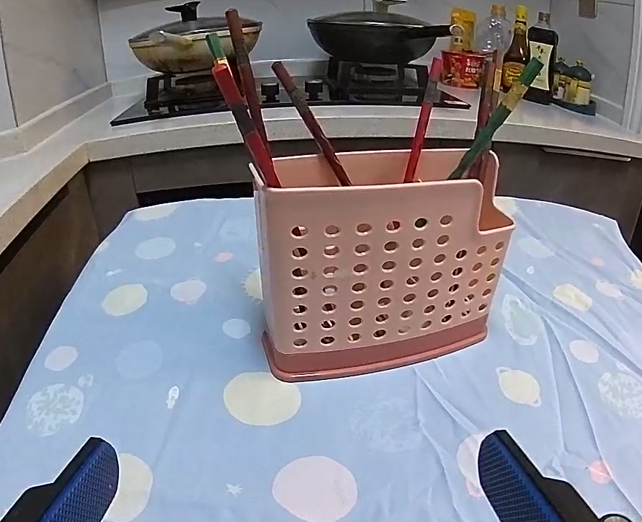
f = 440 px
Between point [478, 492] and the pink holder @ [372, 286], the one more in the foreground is point [478, 492].
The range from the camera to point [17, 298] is 49.4 cm.
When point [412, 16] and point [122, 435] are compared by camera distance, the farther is point [412, 16].
